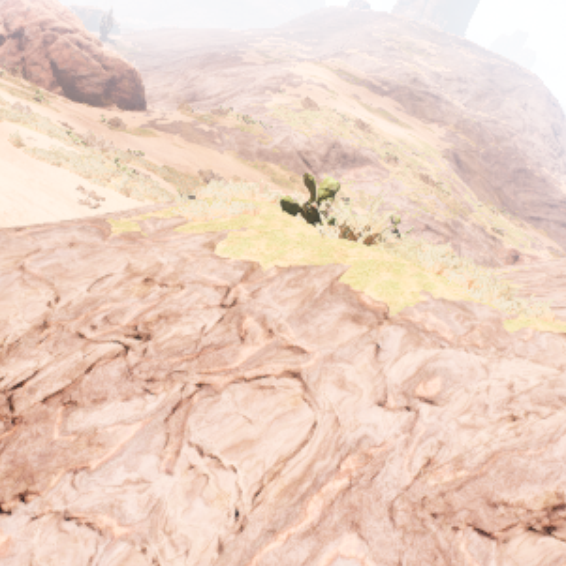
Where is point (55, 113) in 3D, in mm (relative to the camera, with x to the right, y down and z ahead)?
(-9804, -7300, 24355)

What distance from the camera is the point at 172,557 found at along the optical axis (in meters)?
2.63

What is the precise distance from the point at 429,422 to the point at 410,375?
0.82 feet

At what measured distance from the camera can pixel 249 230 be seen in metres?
4.31

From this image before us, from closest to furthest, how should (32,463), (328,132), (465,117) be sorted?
(32,463) < (328,132) < (465,117)

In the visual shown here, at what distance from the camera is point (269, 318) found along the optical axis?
3.48 metres

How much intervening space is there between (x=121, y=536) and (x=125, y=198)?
14082mm

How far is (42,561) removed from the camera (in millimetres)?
2604

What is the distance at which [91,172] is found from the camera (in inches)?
664

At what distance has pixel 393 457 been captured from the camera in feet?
9.57

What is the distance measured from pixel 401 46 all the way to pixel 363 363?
75208mm

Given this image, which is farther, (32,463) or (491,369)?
(491,369)

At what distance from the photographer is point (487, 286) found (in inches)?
156

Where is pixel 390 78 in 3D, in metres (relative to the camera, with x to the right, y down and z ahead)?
(11.01, -21.67, 62.73)

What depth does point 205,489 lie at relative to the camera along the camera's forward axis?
2812mm

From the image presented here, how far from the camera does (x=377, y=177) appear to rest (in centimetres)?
3779

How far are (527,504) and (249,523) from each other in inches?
46.3

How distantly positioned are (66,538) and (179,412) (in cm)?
74

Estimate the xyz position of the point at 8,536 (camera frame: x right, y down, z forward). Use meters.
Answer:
(-1.22, 1.11, 2.66)

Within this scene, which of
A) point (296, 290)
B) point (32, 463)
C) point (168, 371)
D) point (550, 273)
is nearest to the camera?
point (32, 463)

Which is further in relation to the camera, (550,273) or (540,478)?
(550,273)

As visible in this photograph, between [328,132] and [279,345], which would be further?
[328,132]

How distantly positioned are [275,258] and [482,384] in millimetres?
1404
